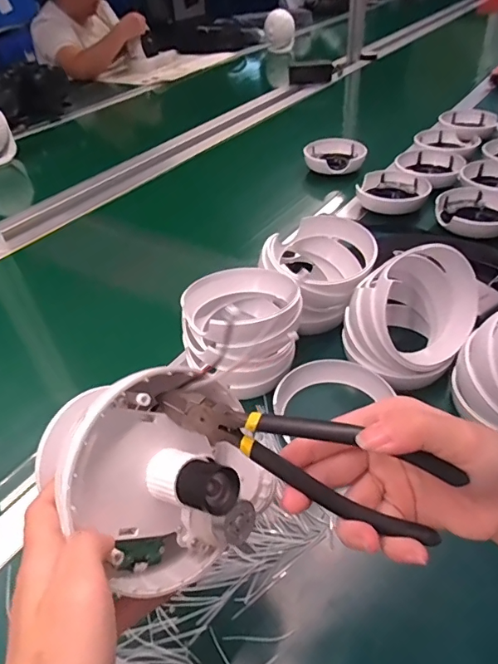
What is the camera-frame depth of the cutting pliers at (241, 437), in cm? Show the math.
Edges: (159, 397), (469, 481)
Actual size across the view ≈ 16.2 cm
Size in the image = √((469 − 159)² + (481 − 397)²) = 321 px
Focal length ≈ 460 px
Distance = focal length × actual size ÷ size in the image = 460 × 16.2 ÷ 321 = 23.2 cm
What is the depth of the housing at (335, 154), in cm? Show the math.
Edges: (302, 151), (367, 154)
Actual size across the view ≈ 12.4 cm
Size in the image = √((367 − 302)² + (154 − 151)²) = 65 px
Distance = focal length × actual size ÷ size in the image = 460 × 12.4 ÷ 65 = 87.8 cm
